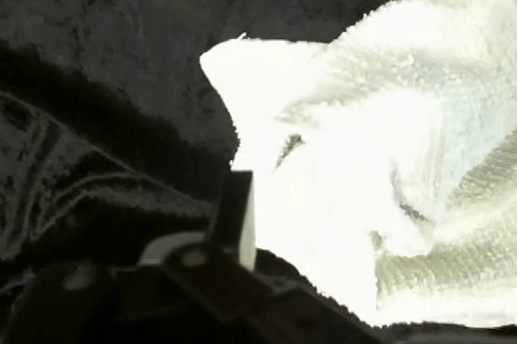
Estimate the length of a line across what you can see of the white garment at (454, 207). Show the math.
Real size ≈ 16.3 cm
Edges: (391, 2), (490, 325)
Apparent size = sqrt((490 - 391)^2 + (325 - 2)^2) = 338 px
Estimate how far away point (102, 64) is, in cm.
35.1
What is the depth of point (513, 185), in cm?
30.6
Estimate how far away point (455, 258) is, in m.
0.308
